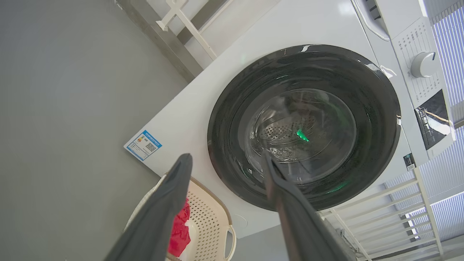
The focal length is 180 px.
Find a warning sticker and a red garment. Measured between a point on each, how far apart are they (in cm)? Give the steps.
Warning sticker: at (144, 146), depth ≈ 54.7 cm
Red garment: at (179, 240), depth ≈ 45.6 cm
Offset across the image ≈ 26.3 cm
Depth offset = 54.7 - 45.6 = 9.1 cm
Straight-line distance = √(offset across the image² + depth offset²) = √(26.3² + 9.1²) = 27.8 cm
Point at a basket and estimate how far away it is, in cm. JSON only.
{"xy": [210, 221], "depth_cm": 61.2}
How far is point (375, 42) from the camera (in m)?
0.339
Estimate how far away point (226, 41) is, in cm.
102.0
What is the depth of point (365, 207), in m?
1.467
